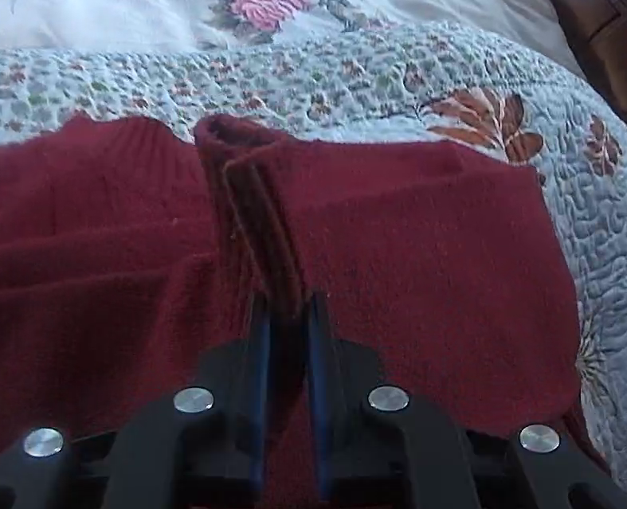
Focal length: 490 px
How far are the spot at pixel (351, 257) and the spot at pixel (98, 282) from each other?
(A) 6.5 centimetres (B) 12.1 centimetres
B

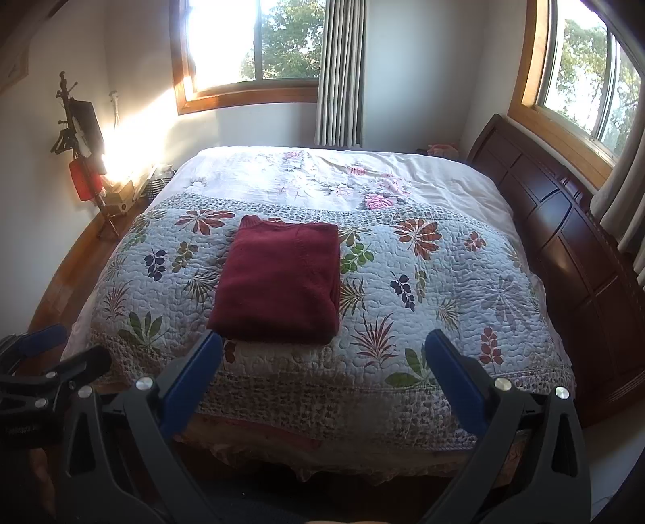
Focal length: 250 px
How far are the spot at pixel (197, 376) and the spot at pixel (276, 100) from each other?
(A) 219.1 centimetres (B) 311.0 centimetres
A

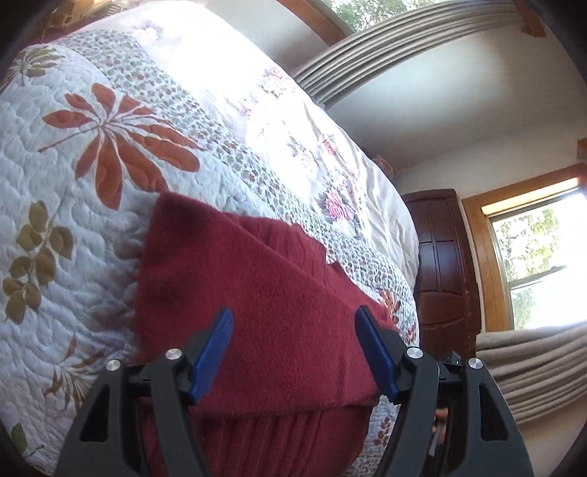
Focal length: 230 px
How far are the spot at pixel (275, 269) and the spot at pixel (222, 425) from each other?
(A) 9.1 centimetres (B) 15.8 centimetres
B

